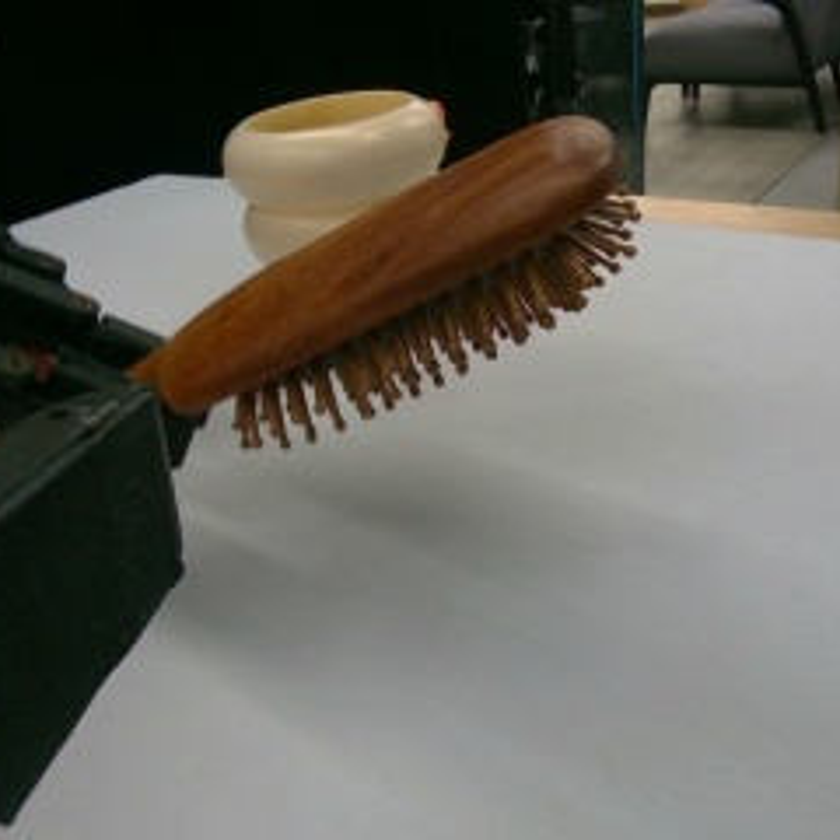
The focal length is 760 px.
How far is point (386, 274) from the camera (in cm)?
16.5
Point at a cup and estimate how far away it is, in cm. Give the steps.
Location: (334, 159)
Opposite edges: (242, 199), (436, 102)
Span in pixels = √((436 − 242)² + (199 − 102)²) = 217 px
True span ≈ 9.9 cm
Depth = focal length × true span ÷ span in pixels = 760 × 9.9 ÷ 217 = 34.7 cm
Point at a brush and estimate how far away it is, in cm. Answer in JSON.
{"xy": [421, 264], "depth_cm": 16.3}
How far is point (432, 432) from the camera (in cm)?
29.7
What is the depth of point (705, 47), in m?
2.995
